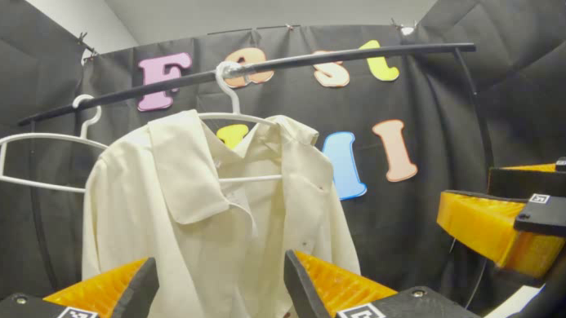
Between pixel [366, 143] and pixel [121, 217], the more distant from the lens is pixel [366, 143].
In the comparison between pixel [383, 293] and pixel [276, 276], the closer to the camera is pixel [383, 293].
The camera sees pixel [382, 240] at a depth of 90.1 centimeters.
